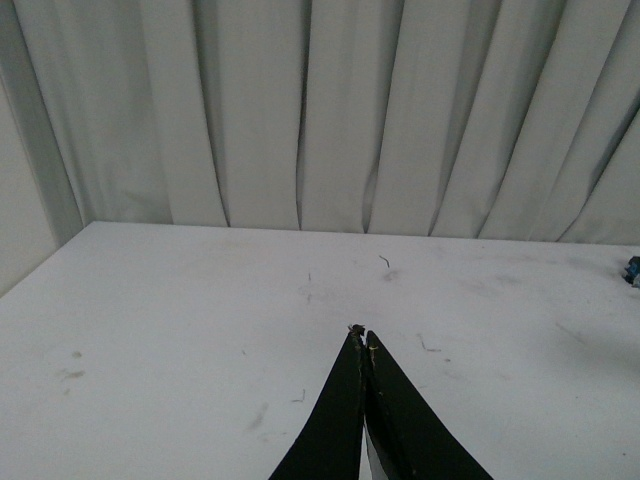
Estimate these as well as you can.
How far from the camera would you say point column 256, row 83 is? Tell me briefly.
=> 53.5 centimeters, roughly.
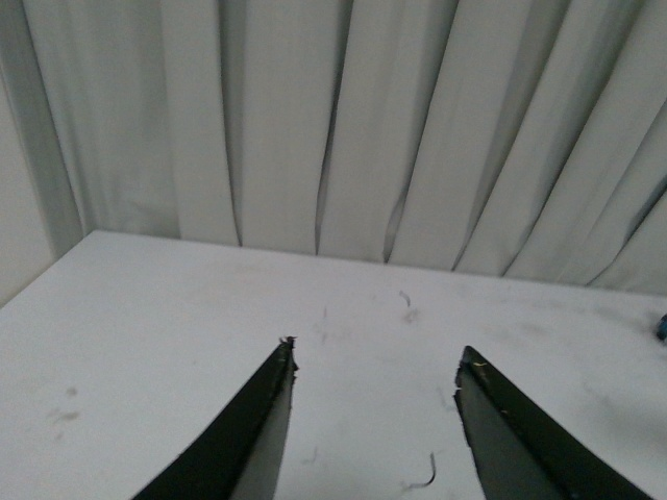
How far from the camera would you say point column 458, row 100 is? Tell me briefly.
=> 49.4 centimeters, roughly.
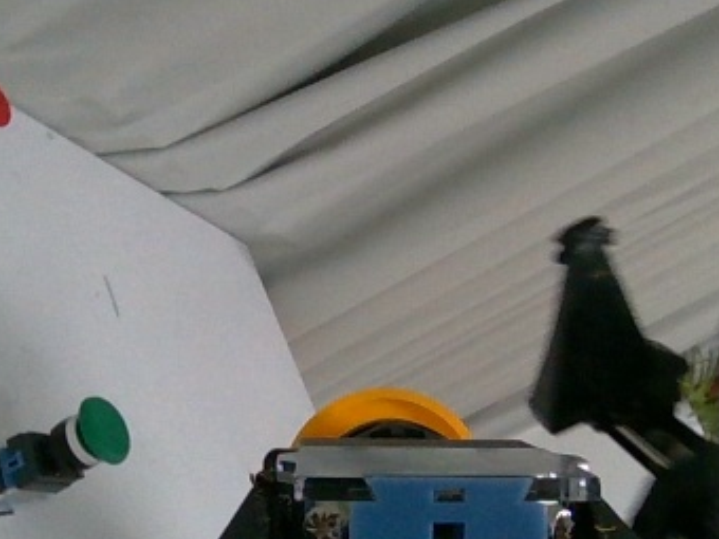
How far from the camera would you say point column 305, row 72 is? Tell me briefly.
=> 75.1 centimeters, roughly.
